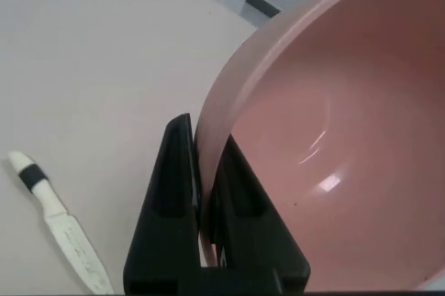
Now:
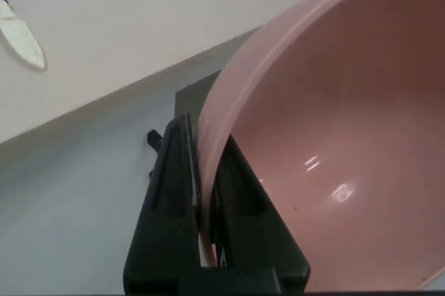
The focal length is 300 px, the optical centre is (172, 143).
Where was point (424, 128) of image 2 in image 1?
out of view
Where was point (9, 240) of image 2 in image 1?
out of view
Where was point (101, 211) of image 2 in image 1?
out of view
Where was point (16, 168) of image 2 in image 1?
out of view
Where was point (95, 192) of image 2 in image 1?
out of view
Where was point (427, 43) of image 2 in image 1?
out of view
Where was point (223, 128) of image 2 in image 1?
moved
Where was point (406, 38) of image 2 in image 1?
out of view
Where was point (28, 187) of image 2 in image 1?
out of view
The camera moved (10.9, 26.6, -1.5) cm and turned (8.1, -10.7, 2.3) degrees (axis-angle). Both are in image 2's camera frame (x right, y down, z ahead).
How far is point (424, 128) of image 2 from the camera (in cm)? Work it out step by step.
Same point in image 1: out of view, so can't triangulate
Depth by eye ~ 14.8 cm
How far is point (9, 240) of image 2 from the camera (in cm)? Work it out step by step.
Same point in image 1: out of view, so can't triangulate
Depth by eye ~ 30.9 cm
